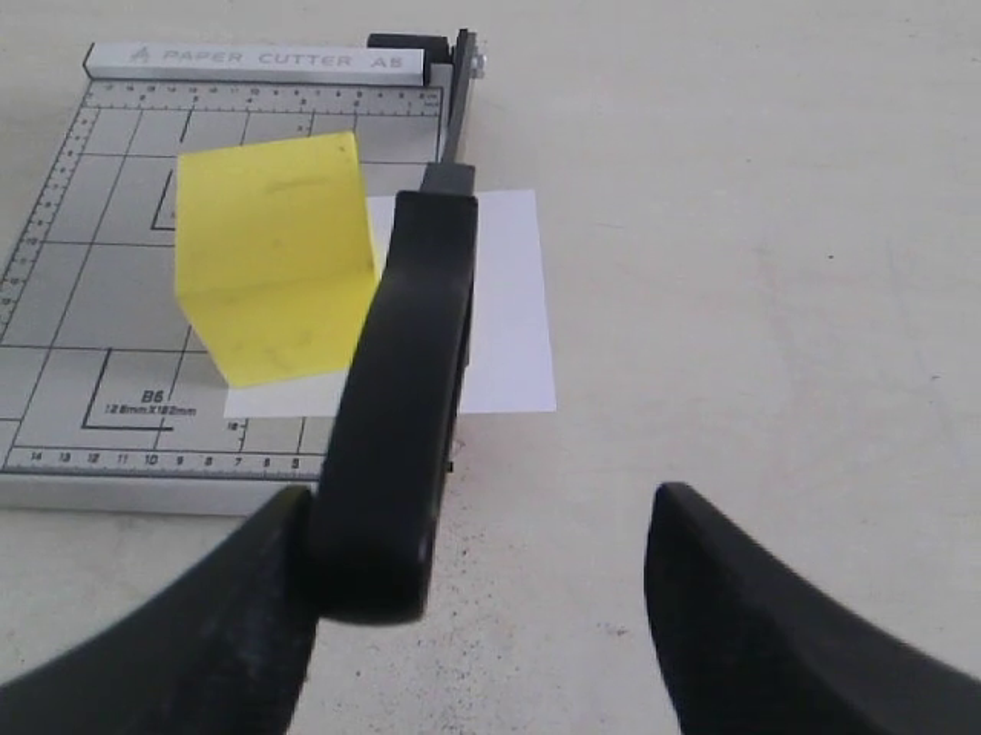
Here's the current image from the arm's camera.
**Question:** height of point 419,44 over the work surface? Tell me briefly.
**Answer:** It's 39 millimeters up.

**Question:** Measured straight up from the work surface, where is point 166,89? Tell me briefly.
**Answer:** It's 36 millimeters up.

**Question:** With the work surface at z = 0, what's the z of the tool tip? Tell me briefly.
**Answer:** The tips are 164 millimeters up.

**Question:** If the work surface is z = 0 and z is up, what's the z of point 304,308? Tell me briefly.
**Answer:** It's 80 millimeters up.

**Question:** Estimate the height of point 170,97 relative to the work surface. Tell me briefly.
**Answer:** It's 36 millimeters up.

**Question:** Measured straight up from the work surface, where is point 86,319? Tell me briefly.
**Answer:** Its height is 37 millimeters.

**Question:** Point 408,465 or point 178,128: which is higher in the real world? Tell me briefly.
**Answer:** Point 408,465 is higher.

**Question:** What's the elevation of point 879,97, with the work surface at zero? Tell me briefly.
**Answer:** Its height is 0 millimeters.

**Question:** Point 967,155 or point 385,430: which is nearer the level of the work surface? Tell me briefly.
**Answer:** Point 967,155 is lower.

